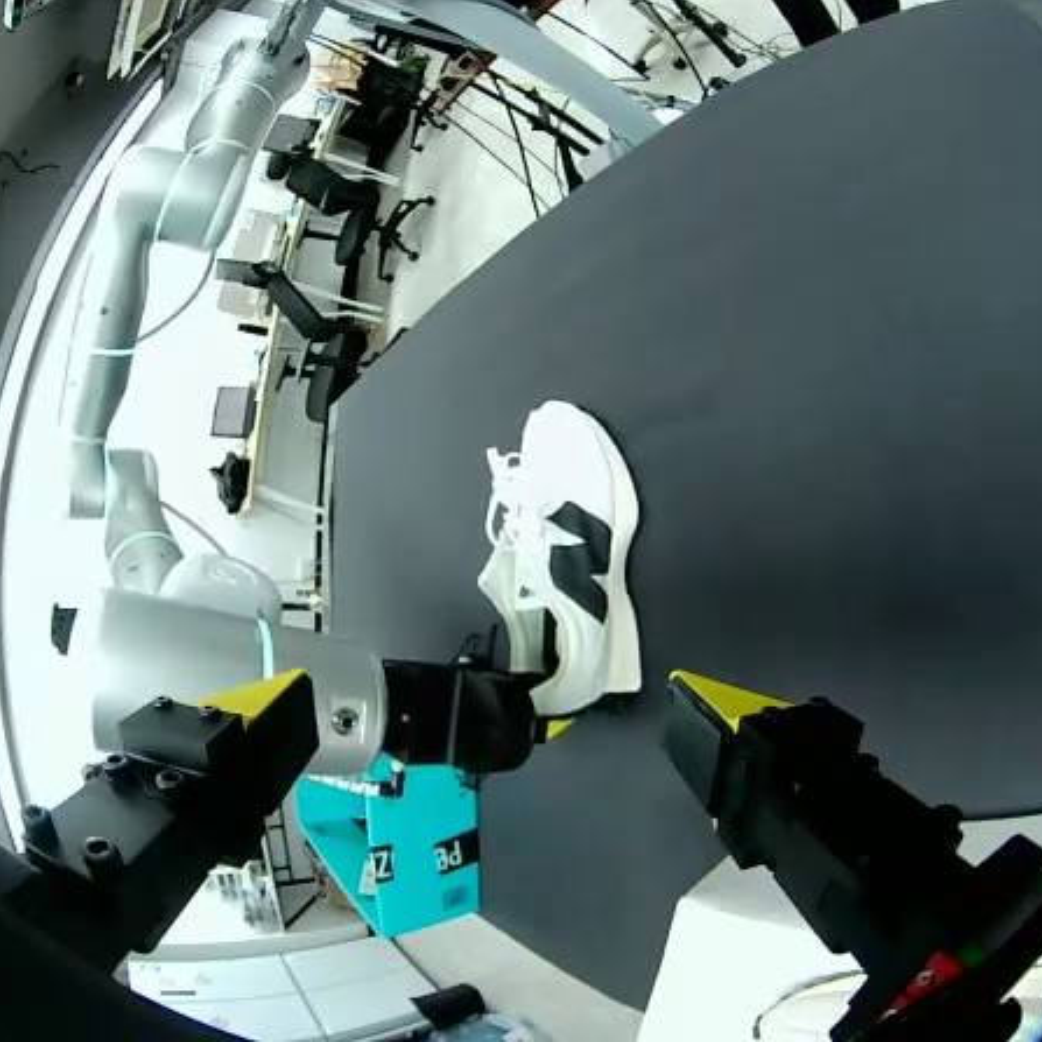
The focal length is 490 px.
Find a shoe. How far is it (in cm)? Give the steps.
Position in the image: (560, 511)
Edge pixels: (490, 559), (625, 557)
Apparent span = √((625 - 490)² + (559 - 557)²) = 135 px
Physical span ≈ 12.0 cm
Depth = focal length · physical span / apparent span = 490 · 12.0 / 135 = 43.6 cm
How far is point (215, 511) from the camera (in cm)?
287.5
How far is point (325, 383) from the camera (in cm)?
242.5
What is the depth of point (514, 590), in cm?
42.6
